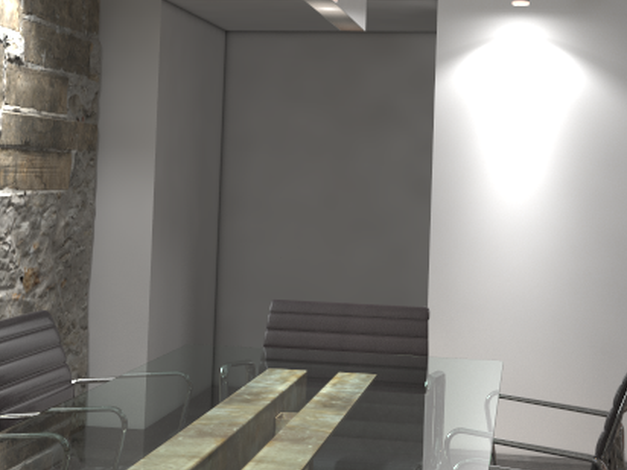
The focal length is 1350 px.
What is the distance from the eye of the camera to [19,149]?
17.6 feet

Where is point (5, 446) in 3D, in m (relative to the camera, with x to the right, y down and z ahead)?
(-0.54, 0.37, 2.44)

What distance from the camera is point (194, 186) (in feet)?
23.1

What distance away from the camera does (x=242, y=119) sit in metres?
7.61

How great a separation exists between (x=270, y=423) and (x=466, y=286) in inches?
136

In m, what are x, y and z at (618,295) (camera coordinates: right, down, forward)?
(1.35, 0.27, 5.98)

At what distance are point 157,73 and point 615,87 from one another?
2.10 meters

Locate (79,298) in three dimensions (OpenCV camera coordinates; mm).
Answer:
(-1067, 288, 6235)

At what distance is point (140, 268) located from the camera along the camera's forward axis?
6.32 metres

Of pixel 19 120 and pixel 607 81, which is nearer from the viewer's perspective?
pixel 19 120

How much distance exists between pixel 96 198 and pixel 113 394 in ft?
11.2

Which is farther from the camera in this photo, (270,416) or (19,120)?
(19,120)

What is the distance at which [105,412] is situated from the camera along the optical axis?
9.18 ft

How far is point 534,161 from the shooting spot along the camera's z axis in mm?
6019

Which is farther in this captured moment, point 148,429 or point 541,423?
point 541,423

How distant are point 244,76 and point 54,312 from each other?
7.45 ft

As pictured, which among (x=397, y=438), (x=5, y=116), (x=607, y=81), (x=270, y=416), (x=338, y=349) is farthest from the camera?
(x=607, y=81)

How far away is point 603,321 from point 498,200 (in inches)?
27.8

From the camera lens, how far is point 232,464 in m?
2.34

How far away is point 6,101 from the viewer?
17.1 ft

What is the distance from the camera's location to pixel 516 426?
608 centimetres

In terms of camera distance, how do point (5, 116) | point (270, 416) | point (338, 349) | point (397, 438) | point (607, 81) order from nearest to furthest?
point (397, 438)
point (270, 416)
point (338, 349)
point (5, 116)
point (607, 81)

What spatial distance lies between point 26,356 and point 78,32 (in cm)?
295
